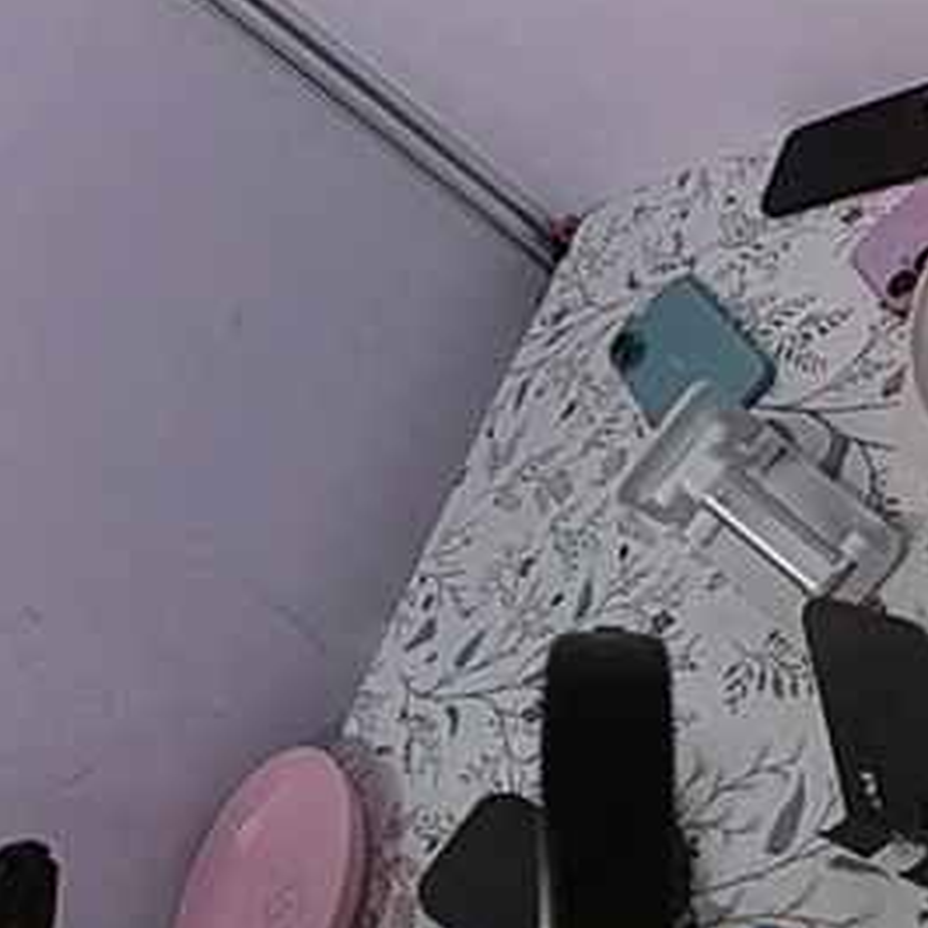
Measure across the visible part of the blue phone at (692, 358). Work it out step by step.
Real size: about 7.0 cm
Edge pixels: (642, 405), (732, 322)
Apparent size = sqrt((732 - 642)^2 + (405 - 322)^2) = 122 px
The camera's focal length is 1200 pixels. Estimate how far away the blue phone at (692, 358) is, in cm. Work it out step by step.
Depth = focal length * real size / apparent size = 1200 * 7.0 / 122 = 68.9 cm
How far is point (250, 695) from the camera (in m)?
0.797
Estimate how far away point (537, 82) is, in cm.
79.5
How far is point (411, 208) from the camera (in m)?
0.897
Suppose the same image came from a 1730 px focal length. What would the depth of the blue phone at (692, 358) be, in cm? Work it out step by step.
Depth = focal length * real size / apparent size = 1730 * 7.0 / 122 = 99.3 cm
